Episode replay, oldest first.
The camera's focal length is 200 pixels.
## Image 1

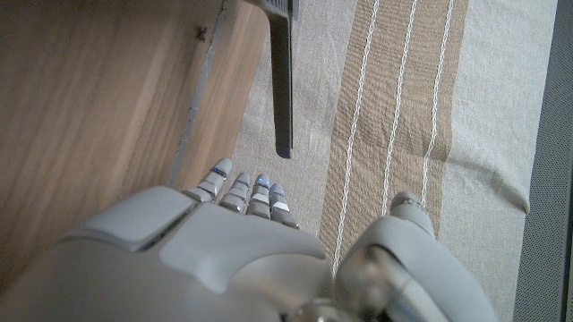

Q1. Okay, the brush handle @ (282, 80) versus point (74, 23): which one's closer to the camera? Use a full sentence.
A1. The brush handle @ (282, 80) and point (74, 23) differ in depth, and the closer of them is point (74, 23).

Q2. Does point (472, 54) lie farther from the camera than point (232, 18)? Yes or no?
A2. Yes.

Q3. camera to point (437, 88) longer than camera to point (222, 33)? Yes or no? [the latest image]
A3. Yes.

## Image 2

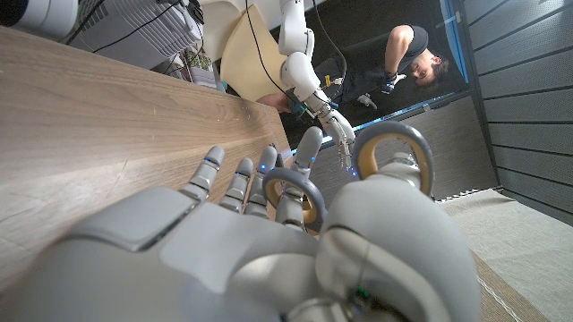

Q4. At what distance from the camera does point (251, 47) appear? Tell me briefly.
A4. From the lens, point (251, 47) is about 1714 mm away.

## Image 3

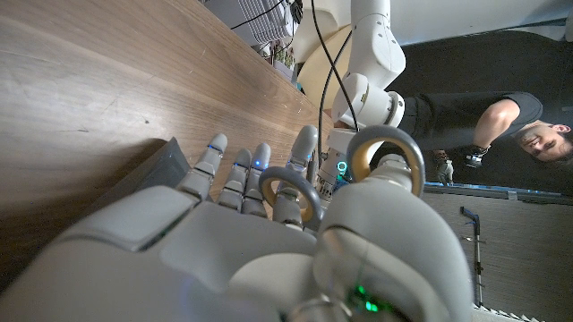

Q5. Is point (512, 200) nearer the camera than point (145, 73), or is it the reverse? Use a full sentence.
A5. Of point (512, 200) and point (145, 73), the one in front from the camera's view is point (145, 73).

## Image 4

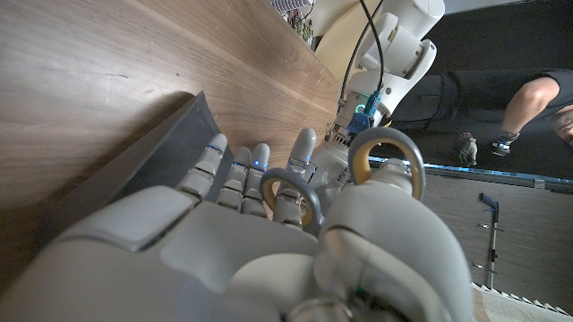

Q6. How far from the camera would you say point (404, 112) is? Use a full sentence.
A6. From where the picture was taken, point (404, 112) is about 1135 mm away.

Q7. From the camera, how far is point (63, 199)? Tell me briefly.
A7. The camera is separated from point (63, 199) by 143 mm.

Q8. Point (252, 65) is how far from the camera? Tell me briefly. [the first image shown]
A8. The distance from the camera to point (252, 65) is 459 mm.

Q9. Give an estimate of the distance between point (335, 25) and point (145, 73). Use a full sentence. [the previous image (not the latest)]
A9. The vector from point (335, 25) to point (145, 73) has a length of 1761 mm.

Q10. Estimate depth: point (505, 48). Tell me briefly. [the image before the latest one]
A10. The depth of point (505, 48) is 1503 mm.

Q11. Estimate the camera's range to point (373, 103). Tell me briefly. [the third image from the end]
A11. The z-distance from the camera to point (373, 103) is 1914 mm.

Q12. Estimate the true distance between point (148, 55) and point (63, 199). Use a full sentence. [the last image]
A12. The direct distance between point (148, 55) and point (63, 199) works out to 130 mm.

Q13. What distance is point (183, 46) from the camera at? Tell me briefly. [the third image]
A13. The depth at point (183, 46) is 236 mm.

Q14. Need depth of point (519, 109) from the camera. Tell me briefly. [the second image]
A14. Point (519, 109) appears at a camera distance of 1482 mm.

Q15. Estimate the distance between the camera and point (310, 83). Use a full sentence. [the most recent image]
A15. From the look of it, point (310, 83) is 497 mm from the camera.

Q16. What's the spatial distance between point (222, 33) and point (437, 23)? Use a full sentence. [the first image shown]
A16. Measured in 3D, the distance from point (222, 33) to point (437, 23) is 636 mm.

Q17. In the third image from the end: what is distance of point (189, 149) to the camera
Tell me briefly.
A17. The camera is separated from point (189, 149) by 295 mm.

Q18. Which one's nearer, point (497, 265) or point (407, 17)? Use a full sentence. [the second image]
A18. Of point (497, 265) and point (407, 17), the lower depth value goes to point (497, 265).

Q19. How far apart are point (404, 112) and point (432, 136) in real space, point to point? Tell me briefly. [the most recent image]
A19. The distance from point (404, 112) to point (432, 136) is 706 mm.

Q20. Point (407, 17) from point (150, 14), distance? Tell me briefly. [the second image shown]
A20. The distance from point (407, 17) to point (150, 14) is 1940 mm.

